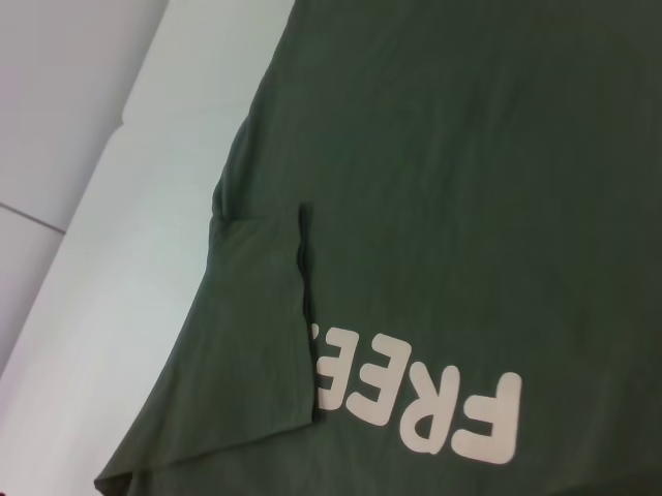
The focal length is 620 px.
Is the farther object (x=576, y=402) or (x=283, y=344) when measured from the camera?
(x=283, y=344)

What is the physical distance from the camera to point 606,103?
358 mm

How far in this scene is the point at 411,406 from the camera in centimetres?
36.2

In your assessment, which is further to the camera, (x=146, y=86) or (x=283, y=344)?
(x=146, y=86)

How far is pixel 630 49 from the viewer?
36.1cm

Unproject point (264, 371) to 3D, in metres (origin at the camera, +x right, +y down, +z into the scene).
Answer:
(-0.053, 0.088, 0.454)

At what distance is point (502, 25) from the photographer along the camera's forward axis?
1.430 ft

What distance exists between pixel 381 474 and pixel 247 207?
27.5 centimetres

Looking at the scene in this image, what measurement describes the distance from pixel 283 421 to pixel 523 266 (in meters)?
0.190

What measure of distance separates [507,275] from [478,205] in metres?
0.054

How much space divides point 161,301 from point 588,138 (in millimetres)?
406

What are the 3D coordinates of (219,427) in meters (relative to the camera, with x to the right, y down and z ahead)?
(-0.085, 0.129, 0.458)

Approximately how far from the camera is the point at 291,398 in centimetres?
42.6

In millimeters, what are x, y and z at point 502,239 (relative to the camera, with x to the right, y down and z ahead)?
(96, -6, 366)

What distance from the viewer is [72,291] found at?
73.0 centimetres

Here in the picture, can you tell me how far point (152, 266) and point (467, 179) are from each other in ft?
1.187

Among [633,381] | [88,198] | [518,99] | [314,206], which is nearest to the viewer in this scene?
[633,381]

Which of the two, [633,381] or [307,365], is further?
[307,365]

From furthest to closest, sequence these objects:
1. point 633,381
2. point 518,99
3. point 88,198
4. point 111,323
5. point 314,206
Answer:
1. point 88,198
2. point 111,323
3. point 314,206
4. point 518,99
5. point 633,381

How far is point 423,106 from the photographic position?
45.5 centimetres

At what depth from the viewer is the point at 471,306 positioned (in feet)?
1.188

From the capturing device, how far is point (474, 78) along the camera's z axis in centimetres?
43.4

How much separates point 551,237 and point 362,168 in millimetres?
169
